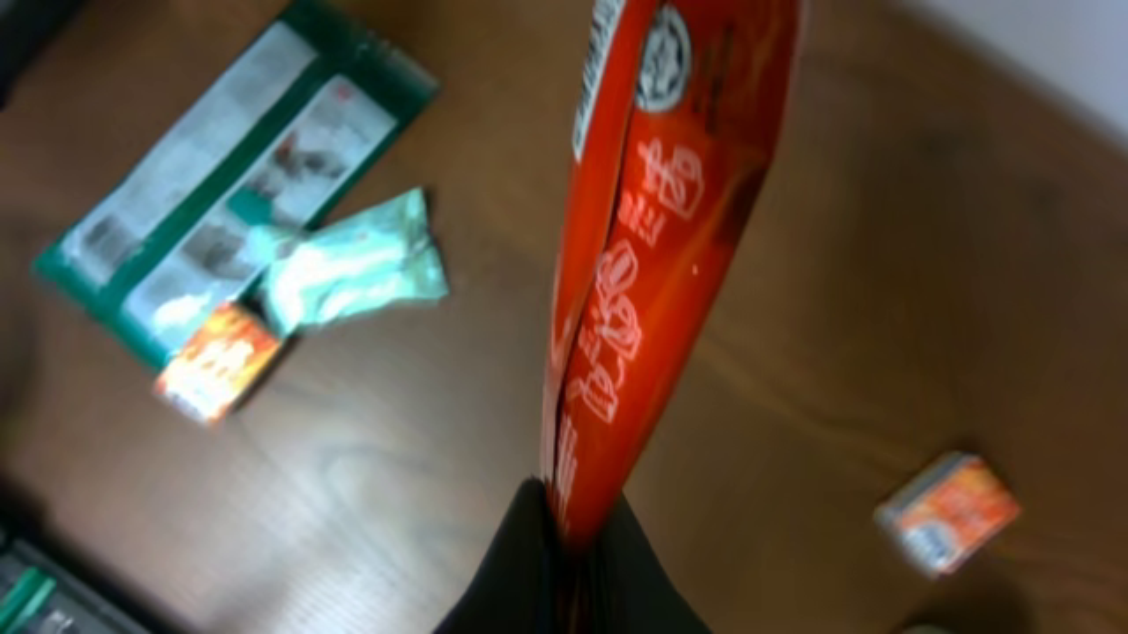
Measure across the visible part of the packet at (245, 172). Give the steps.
Real size ≈ 30.6 cm
Edge pixels: (100, 319), (378, 39)
Apparent size = √((378 − 100)² + (319 − 39)²) = 395 px
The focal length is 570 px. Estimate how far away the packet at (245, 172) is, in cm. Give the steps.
Depth = focal length × real size ÷ apparent size = 570 × 30.6 ÷ 395 = 44.2 cm
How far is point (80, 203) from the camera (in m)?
0.449
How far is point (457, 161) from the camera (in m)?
0.451
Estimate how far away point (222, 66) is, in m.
0.457
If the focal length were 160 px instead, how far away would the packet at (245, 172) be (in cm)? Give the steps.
Depth = focal length × real size ÷ apparent size = 160 × 30.6 ÷ 395 = 12.4 cm
